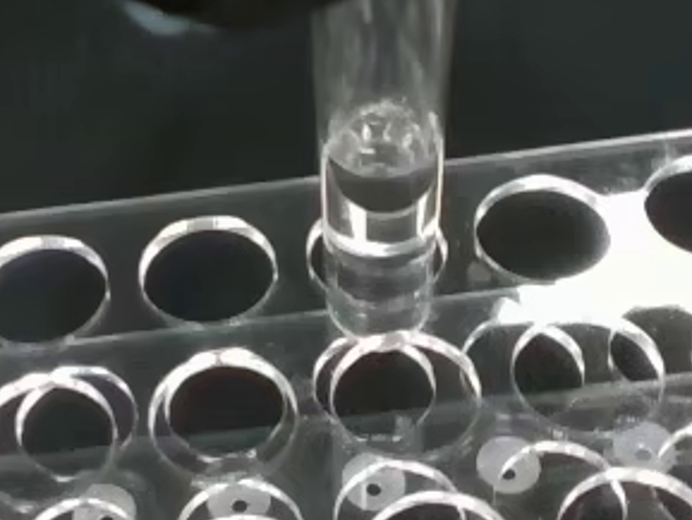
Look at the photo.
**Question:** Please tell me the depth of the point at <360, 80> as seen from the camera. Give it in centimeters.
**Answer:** The point at <360, 80> sits about 19.9 cm away.

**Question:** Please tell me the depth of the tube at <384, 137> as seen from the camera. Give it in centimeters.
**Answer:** The tube at <384, 137> sits about 20.5 cm away.

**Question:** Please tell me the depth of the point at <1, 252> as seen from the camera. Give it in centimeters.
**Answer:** The point at <1, 252> sits about 23.2 cm away.

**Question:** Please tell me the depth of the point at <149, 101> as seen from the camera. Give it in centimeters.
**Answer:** The point at <149, 101> sits about 33.3 cm away.

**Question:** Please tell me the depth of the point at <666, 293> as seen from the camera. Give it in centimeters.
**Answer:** The point at <666, 293> sits about 22.8 cm away.

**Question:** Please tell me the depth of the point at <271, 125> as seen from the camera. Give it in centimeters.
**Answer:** The point at <271, 125> sits about 32.8 cm away.

